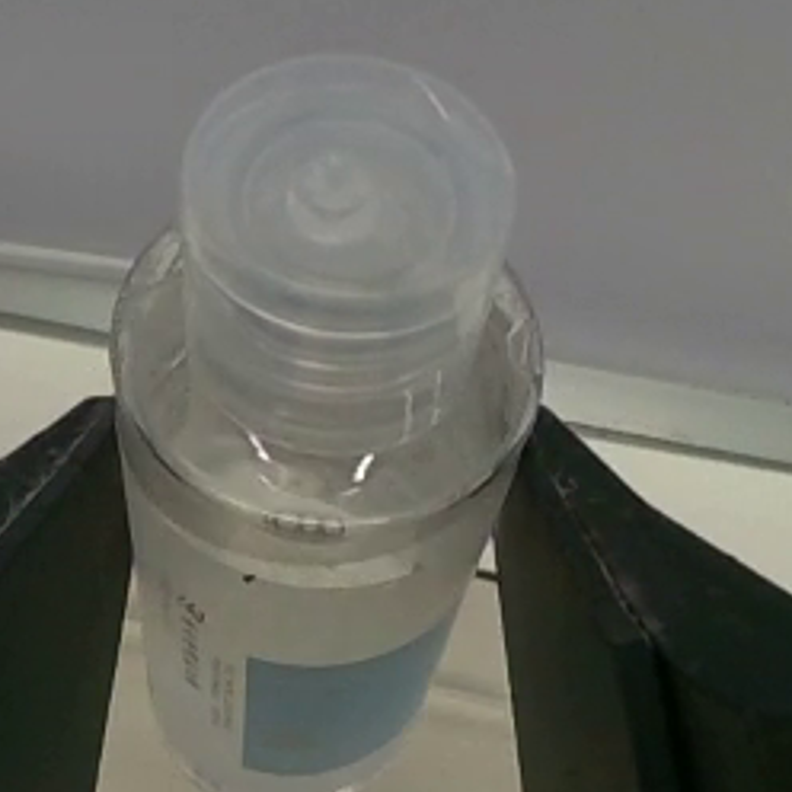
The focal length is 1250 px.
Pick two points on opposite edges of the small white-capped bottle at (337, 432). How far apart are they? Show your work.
True size ≈ 3.5 cm
Endpoints: (122, 458), (534, 409)
Size in the image = √((534 − 122)² + (458 − 409)²) = 415 px
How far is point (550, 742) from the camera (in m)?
0.106
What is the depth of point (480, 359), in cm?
10.0
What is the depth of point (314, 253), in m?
0.087
